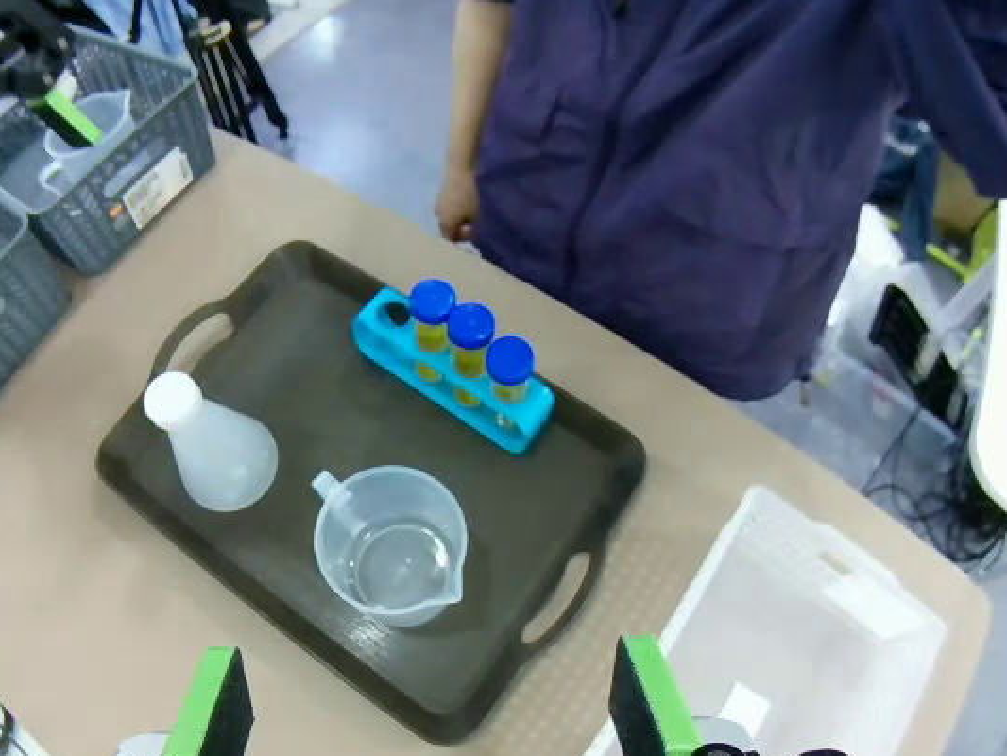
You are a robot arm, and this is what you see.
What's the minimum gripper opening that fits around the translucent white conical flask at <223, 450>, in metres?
Just about 0.062 metres.
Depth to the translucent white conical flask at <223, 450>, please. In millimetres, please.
483 millimetres.
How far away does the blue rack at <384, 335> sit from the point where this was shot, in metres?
It's 0.538 metres away.
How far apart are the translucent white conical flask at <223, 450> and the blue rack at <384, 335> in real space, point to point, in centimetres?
About 15.6 centimetres.
